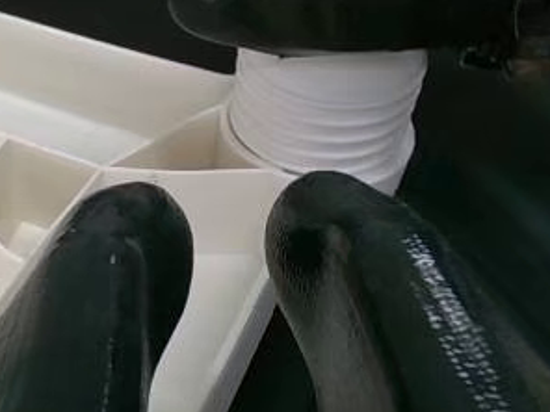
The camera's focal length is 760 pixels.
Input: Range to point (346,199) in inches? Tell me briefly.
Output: The depth of point (346,199) is 3.4 in.
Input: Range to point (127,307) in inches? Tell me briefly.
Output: The depth of point (127,307) is 2.7 in.
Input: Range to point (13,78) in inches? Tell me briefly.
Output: The depth of point (13,78) is 9.4 in.
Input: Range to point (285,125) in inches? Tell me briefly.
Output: The depth of point (285,125) is 7.3 in.
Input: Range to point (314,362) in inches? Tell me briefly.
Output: The depth of point (314,362) is 3.3 in.
